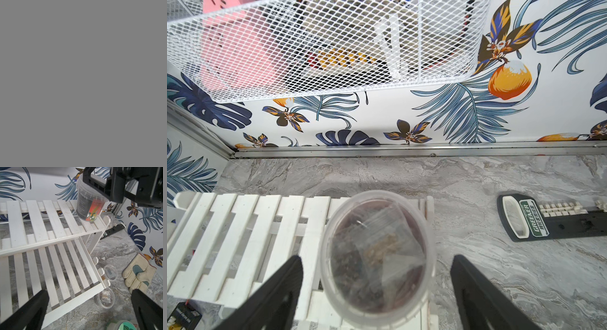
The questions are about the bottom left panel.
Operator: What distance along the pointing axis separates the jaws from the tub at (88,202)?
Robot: 12.6 cm ahead.
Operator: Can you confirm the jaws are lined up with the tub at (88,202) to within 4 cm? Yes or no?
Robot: No.
